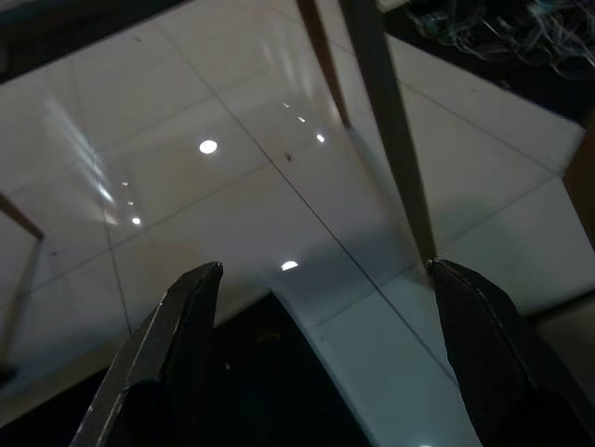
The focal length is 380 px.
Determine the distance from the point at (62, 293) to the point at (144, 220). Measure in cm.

My estimate is 27.6 centimetres.

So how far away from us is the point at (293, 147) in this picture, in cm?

About 112.9 centimetres.

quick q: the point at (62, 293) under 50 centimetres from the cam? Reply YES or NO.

NO

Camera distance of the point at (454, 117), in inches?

It's 42.1 inches away.

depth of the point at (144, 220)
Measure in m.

1.069 metres from the camera.

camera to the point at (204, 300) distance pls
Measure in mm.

The camera is 90 millimetres from the point at (204, 300).

